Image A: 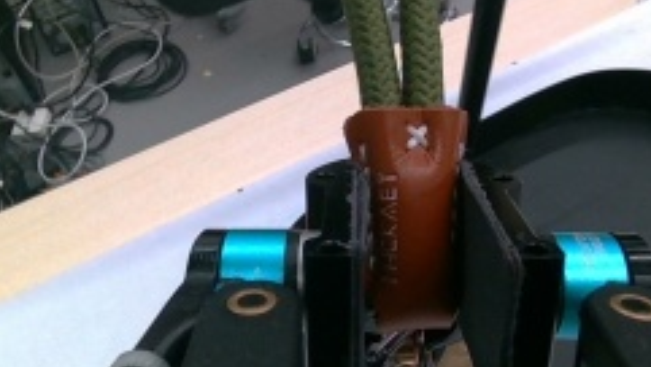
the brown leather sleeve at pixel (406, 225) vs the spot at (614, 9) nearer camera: brown leather sleeve at pixel (406, 225)
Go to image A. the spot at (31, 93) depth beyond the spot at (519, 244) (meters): 1.38
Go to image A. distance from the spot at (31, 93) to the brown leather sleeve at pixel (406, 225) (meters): 1.56
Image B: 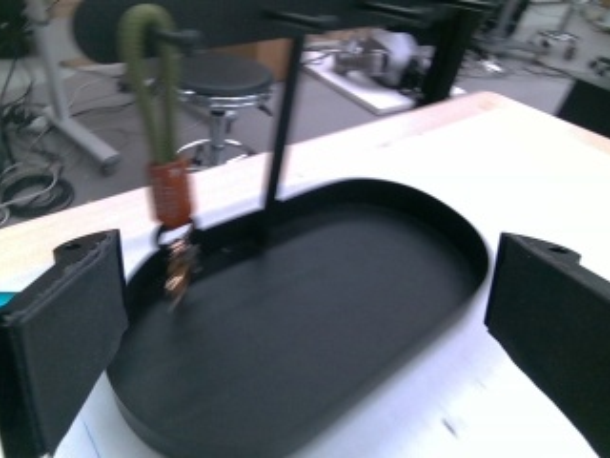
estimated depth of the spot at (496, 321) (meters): 0.10
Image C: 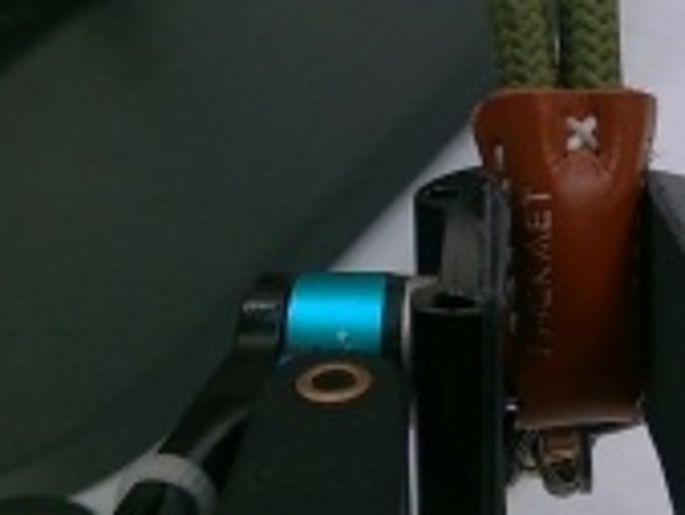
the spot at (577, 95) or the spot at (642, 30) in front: spot at (577, 95)
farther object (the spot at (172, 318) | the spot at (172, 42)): spot at (172, 42)
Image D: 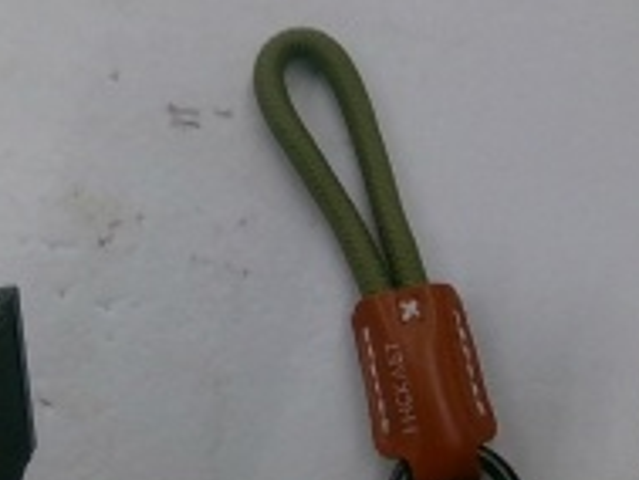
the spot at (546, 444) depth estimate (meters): 0.15
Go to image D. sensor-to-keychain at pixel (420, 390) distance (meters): 0.14
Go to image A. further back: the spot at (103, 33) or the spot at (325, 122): spot at (103, 33)
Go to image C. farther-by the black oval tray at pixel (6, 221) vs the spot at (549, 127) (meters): 0.19
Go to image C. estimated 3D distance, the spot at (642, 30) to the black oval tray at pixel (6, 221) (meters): 0.19
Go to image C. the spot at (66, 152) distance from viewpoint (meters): 0.28
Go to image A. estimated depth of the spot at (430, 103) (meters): 0.09
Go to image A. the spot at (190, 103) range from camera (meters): 1.46
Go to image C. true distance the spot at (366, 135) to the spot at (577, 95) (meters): 0.17
